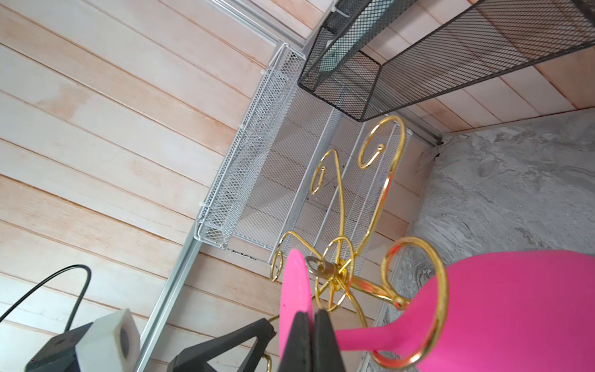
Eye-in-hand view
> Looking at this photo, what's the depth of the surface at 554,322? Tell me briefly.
I'd say 0.120 metres.
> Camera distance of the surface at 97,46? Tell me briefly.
It's about 0.499 metres away.
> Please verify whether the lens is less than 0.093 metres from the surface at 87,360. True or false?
false
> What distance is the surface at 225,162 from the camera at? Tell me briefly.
Around 0.528 metres.
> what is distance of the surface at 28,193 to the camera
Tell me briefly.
Close to 0.490 metres.
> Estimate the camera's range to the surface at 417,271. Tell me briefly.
That's 0.553 metres.
